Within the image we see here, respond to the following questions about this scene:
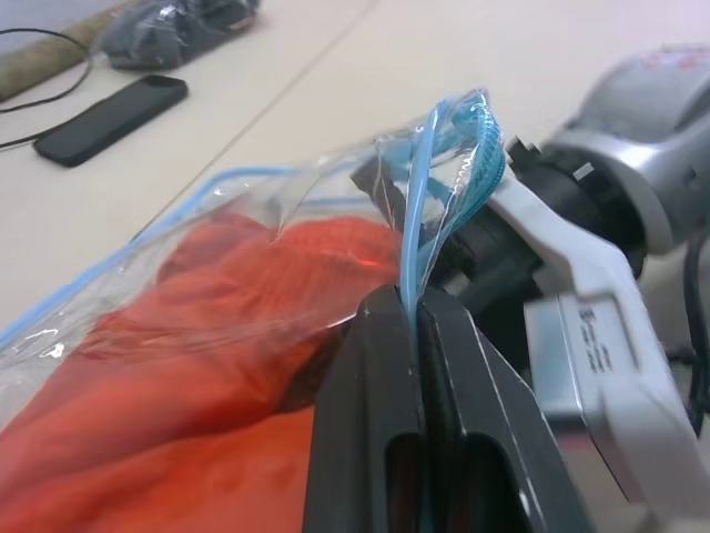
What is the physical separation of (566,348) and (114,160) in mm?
409

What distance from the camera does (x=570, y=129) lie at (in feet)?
0.551

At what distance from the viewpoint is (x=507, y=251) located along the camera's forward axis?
132 mm

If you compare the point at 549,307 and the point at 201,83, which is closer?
the point at 549,307

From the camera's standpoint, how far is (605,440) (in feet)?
0.282

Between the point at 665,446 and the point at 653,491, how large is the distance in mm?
13

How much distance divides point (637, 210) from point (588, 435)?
0.096 metres

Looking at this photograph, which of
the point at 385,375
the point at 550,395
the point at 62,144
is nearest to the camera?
the point at 385,375

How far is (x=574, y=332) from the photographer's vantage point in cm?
10.0

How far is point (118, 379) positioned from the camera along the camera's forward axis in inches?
5.78

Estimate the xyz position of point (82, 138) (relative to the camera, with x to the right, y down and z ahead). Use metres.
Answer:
(-0.260, -0.124, 0.413)

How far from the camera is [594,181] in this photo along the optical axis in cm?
14.9

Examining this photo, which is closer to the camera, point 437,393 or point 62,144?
point 437,393

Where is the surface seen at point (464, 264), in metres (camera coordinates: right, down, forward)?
(0.033, -0.001, 0.132)

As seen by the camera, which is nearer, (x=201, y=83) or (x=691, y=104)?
(x=691, y=104)

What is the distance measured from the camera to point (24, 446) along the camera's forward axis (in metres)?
0.140

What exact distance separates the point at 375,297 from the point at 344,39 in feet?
1.652

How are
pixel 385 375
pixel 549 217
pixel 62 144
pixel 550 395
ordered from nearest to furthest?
pixel 385 375 → pixel 550 395 → pixel 549 217 → pixel 62 144

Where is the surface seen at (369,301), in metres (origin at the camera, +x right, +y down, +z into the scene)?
(0.003, 0.006, 0.082)

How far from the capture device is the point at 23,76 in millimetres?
513

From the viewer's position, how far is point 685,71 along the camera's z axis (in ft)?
0.479

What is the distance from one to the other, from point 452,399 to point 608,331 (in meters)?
0.056

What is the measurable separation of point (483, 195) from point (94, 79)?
1.934 ft
